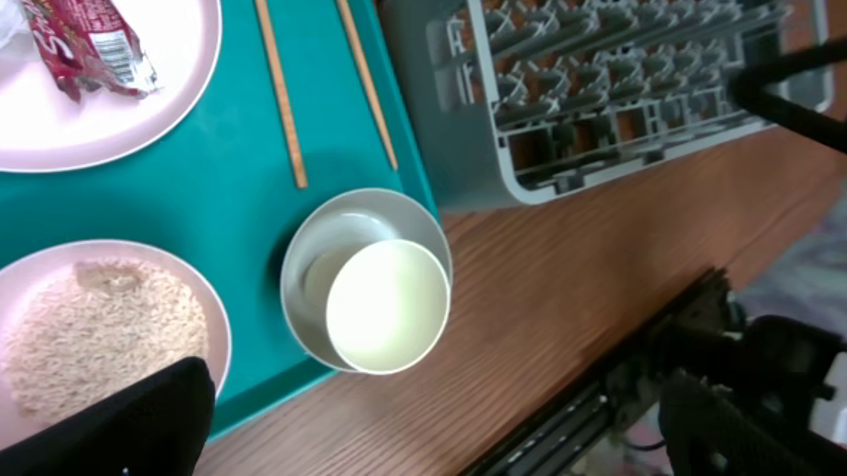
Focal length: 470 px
**Interpolating halfway from the cup toward the white tissue, is the new point to the right or left of where you started?
a) right
b) left**
b

**Suppose a light puff of air blows the white tissue slightly toward the camera's left. Do the white tissue and the cup end up further apart or closer together?
a) further apart
b) closer together**
a

**Scanning the photo from top to bottom, do you reach the white tissue after the cup?
a) yes
b) no**
b

**To centre the teal tray near (201,196) in a zoomed-in view, which direction should the view window pan, right or left?
a) right
b) left**
b

